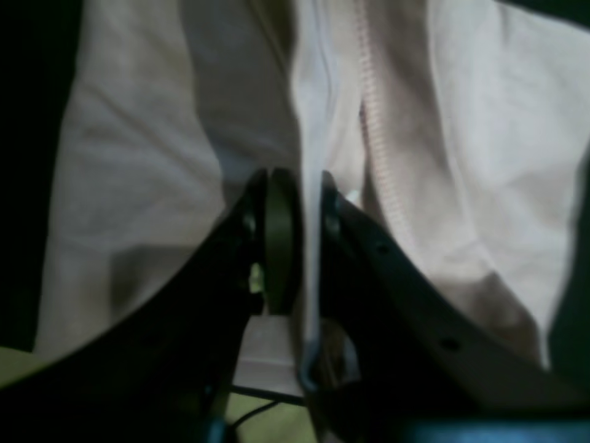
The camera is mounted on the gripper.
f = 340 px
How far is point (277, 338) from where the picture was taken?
Looks like 17.7 cm.
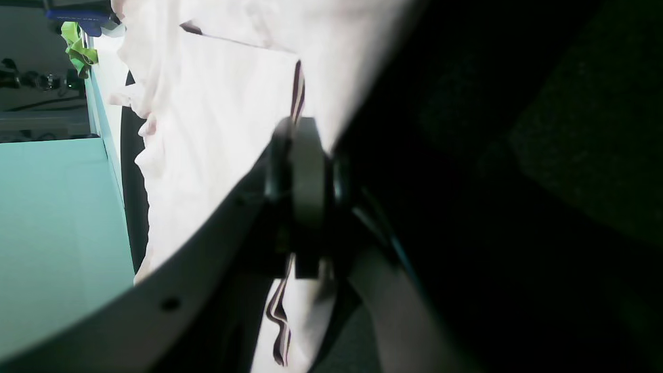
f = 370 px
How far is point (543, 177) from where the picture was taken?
Looks like 8.6 cm.
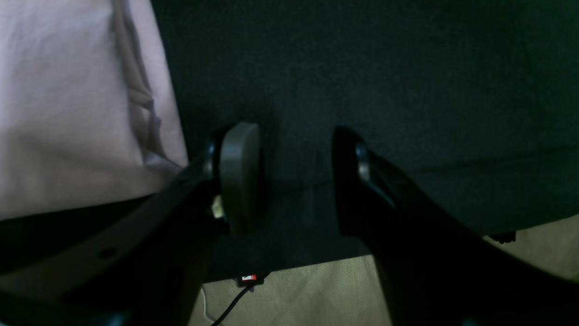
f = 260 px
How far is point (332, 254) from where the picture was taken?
Looks like 17.3 cm.
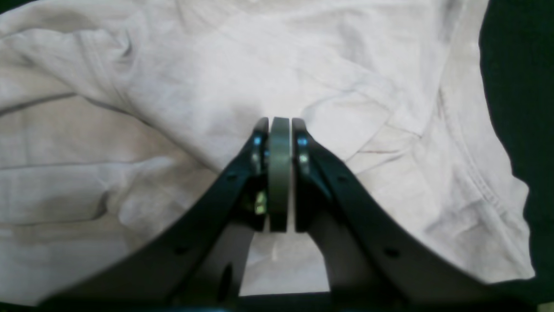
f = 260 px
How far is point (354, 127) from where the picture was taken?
Looks like 15.4 cm.
